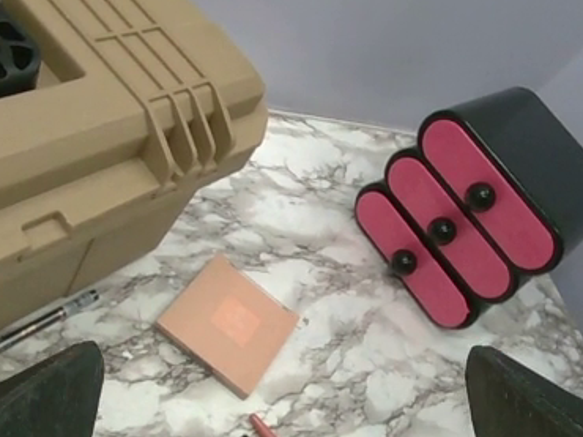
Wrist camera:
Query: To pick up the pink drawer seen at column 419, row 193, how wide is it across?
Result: 4.2 centimeters
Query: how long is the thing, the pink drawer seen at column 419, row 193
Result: 18.8 centimeters
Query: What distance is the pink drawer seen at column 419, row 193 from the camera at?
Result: 65.9 centimeters
